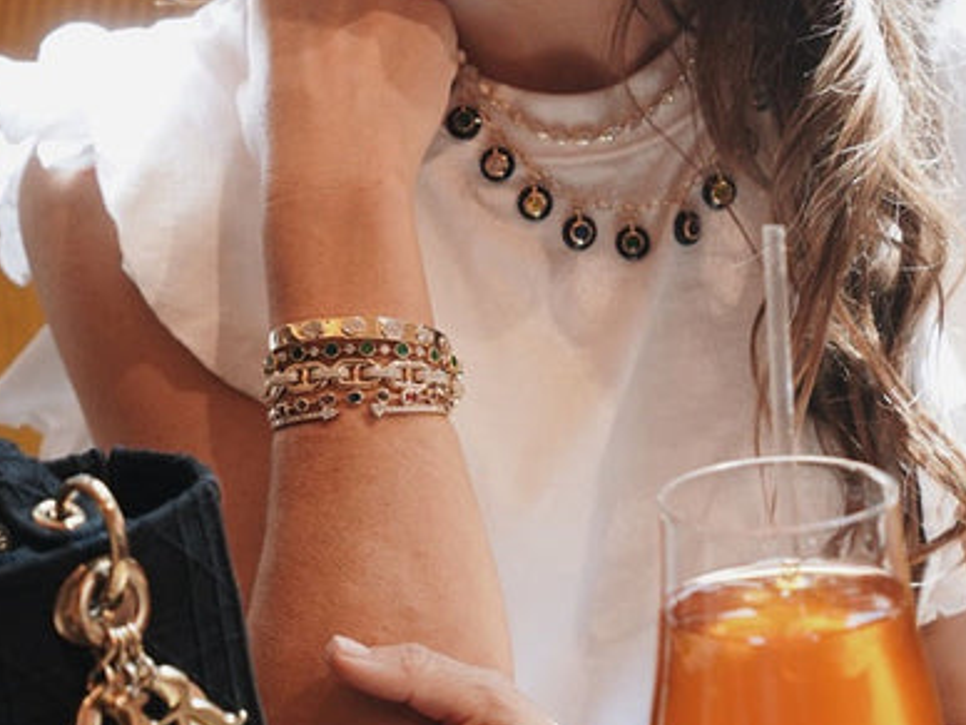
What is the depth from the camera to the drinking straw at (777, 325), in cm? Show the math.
Edges: (772, 223), (784, 456)
Real span across the view ≈ 9.2 cm
Apparent span = √((784 - 772)² + (456 - 223)²) = 233 px
Focal length ≈ 2840 px
Distance = focal length · real span / apparent span = 2840 · 9.2 / 233 = 112.1 cm
